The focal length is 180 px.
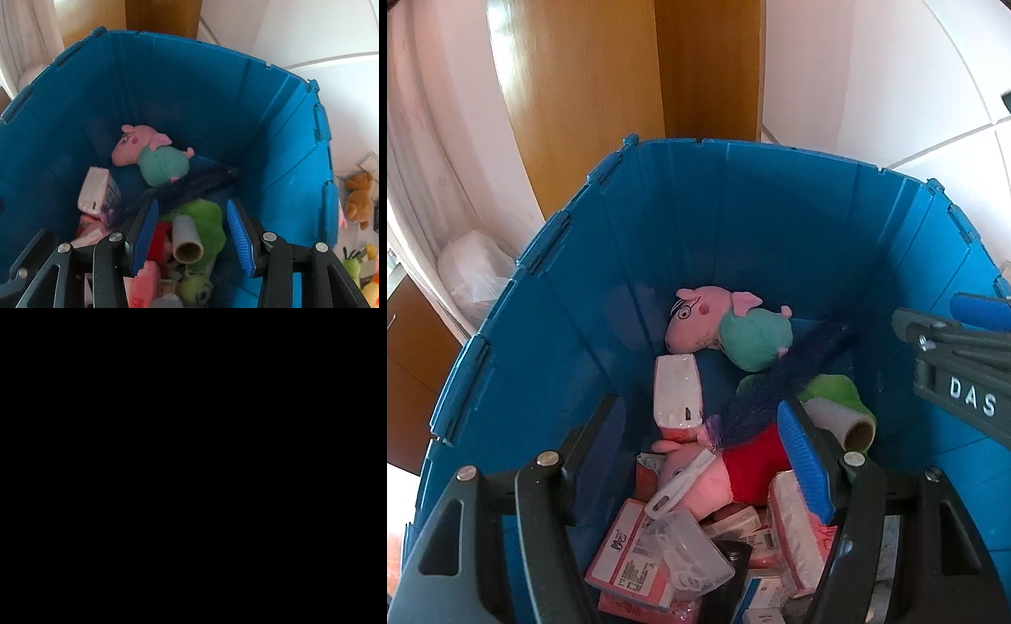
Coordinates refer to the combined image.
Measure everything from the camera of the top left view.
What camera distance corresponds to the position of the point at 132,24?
29.2 cm

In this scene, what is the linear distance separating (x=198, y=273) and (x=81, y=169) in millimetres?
305

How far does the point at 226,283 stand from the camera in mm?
237

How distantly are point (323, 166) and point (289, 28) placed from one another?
0.318 metres

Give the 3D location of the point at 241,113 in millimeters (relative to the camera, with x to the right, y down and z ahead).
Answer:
(100, -78, 335)

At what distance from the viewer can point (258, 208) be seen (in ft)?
0.867

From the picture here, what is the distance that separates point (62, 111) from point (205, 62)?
0.250 metres

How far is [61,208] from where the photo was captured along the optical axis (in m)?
0.277

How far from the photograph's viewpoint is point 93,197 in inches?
11.30

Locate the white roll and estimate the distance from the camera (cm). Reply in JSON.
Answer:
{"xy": [186, 237], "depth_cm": 25.5}

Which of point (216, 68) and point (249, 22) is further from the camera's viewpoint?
point (249, 22)

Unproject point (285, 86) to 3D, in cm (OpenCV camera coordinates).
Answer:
(15.8, -11.3, 25.6)

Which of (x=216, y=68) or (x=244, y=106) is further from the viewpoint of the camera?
(x=244, y=106)

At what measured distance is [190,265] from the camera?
0.287 m

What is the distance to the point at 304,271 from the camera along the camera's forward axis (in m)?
0.057

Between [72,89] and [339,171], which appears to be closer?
[72,89]

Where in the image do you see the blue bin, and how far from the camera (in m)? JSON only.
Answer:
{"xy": [270, 141], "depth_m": 0.310}

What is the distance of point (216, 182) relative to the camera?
0.423m

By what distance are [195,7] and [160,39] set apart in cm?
11.5
